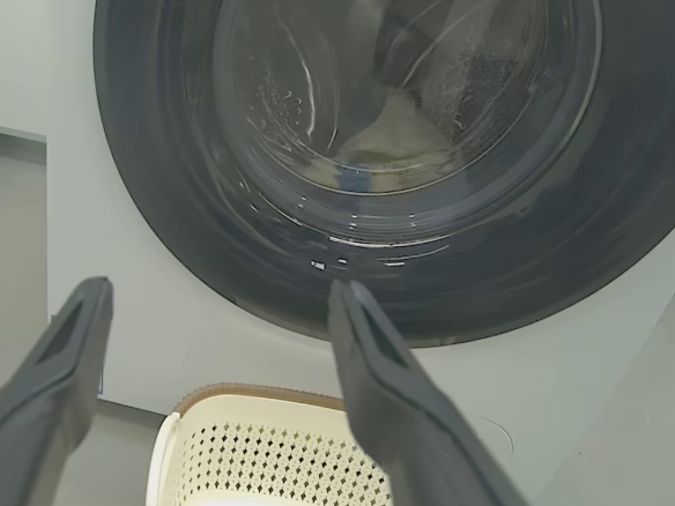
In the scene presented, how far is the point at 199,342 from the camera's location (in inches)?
23.25

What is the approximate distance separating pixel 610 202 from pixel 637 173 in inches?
1.07

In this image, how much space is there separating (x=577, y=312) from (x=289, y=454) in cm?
31.4

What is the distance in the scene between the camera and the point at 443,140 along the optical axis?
1.734 ft

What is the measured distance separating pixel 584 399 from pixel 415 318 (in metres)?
0.227

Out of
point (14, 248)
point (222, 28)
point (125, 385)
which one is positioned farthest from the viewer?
point (14, 248)

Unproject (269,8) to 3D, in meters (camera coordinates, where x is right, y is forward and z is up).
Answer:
(-0.054, 0.453, 0.201)

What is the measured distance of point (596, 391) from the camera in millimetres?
628

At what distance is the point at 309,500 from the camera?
2.084 ft

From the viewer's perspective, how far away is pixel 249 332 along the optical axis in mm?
586

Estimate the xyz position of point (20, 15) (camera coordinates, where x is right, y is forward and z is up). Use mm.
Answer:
(-592, 948, 450)

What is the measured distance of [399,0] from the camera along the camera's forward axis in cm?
46.2

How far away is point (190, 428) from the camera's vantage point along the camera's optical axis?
547 millimetres

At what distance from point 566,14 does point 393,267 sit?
0.240 meters

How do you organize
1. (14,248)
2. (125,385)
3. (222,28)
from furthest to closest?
(14,248)
(125,385)
(222,28)

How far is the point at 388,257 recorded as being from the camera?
52.3 centimetres

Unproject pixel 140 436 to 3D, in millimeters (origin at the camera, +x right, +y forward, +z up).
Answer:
(-230, 651, -219)

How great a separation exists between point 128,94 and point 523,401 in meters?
0.494

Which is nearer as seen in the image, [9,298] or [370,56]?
[370,56]

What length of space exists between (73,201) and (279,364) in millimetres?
272

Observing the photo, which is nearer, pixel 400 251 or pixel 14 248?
pixel 400 251

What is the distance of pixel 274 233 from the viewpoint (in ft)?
1.659

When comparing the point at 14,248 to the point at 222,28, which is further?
the point at 14,248
